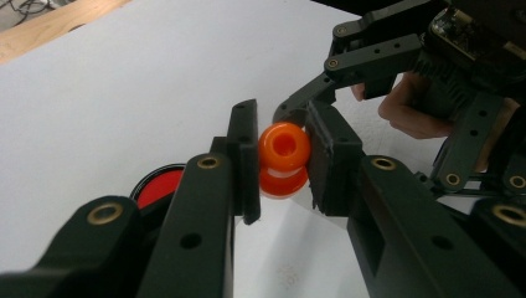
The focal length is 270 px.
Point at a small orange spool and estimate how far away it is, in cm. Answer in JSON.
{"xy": [283, 144], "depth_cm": 10.5}
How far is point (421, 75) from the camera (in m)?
0.146
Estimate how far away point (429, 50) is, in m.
0.139
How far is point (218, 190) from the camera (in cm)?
6.7
